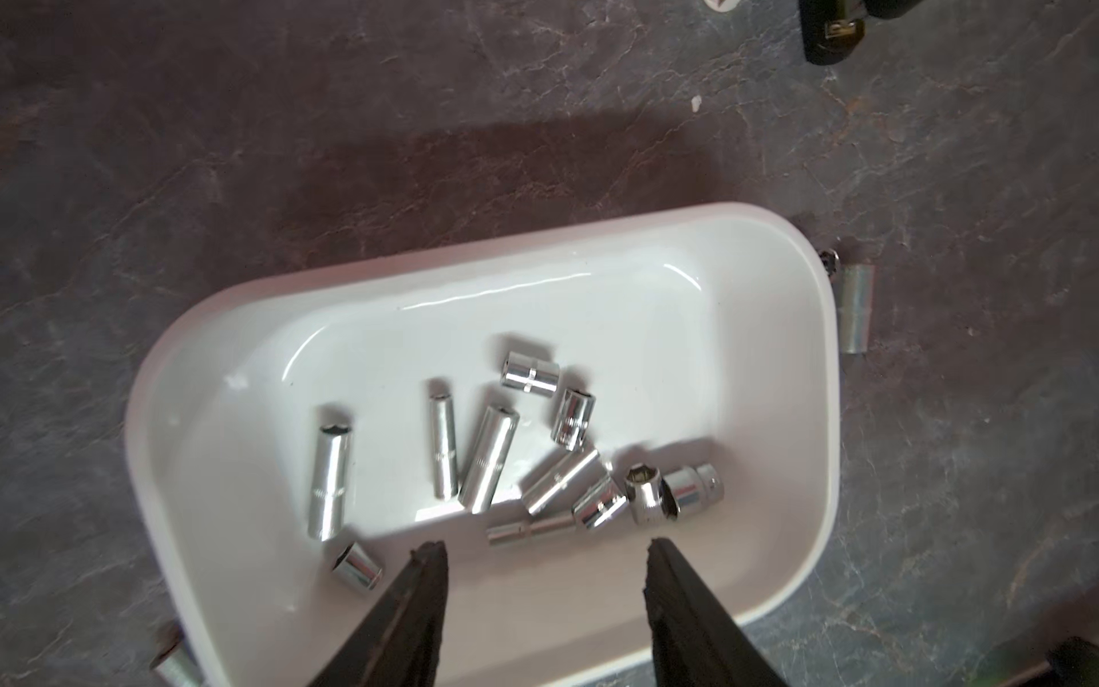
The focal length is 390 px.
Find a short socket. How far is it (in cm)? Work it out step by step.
Position in the image: (574, 411)
Edge pixels: (564, 446), (580, 391)
Span in pixels = sqrt((580 - 564)^2 + (446 - 391)^2) = 57 px
Actual span: about 2.7 cm
Depth = focal length * actual span / span in pixels = 390 * 2.7 / 57 = 18.5 cm
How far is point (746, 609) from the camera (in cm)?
16.5
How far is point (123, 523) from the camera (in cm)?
17.4
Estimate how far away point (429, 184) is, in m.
0.176
